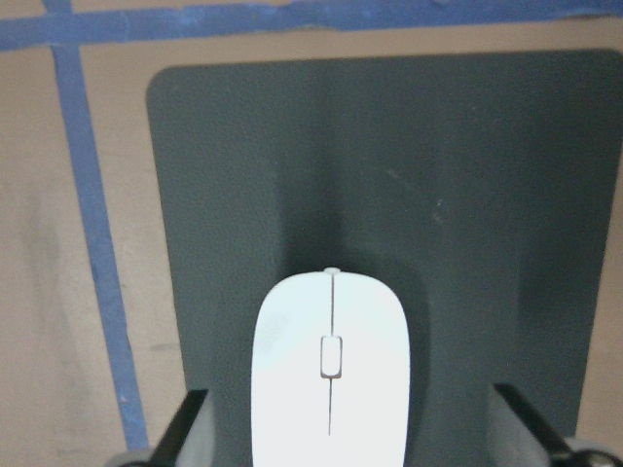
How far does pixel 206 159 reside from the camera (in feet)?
0.525

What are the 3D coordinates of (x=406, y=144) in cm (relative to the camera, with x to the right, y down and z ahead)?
(3.1, -3.0, 15.7)

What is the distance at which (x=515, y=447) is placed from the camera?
0.408ft

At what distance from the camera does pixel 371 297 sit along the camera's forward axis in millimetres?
157

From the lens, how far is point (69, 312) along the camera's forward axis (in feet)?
0.587

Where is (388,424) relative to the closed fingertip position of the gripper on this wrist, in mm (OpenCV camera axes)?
(15, 9, 1)

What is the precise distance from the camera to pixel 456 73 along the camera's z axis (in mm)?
150

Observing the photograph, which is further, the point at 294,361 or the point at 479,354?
the point at 479,354

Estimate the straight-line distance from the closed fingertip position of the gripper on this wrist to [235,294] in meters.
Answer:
0.058

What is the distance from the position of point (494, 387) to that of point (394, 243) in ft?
0.192

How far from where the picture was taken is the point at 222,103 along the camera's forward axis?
0.507 ft

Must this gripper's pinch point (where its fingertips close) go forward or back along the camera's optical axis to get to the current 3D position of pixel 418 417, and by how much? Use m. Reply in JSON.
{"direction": "forward", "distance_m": 0.030}

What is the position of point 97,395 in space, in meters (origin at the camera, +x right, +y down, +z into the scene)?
(-0.093, 0.070, 0.190)

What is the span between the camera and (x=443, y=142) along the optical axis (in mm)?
157

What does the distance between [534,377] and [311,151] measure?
129mm

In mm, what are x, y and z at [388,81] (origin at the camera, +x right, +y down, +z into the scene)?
(24, -50, 151)

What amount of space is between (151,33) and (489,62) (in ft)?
0.368

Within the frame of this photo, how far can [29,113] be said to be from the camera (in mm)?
157

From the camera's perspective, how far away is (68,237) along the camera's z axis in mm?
170

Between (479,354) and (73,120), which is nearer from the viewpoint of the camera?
(73,120)

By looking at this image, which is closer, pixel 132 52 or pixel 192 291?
pixel 132 52

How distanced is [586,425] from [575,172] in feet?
0.363

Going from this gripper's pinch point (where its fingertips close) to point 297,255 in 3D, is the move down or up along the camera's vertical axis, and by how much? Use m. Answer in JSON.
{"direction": "up", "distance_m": 0.051}

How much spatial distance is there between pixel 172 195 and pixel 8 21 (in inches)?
3.04
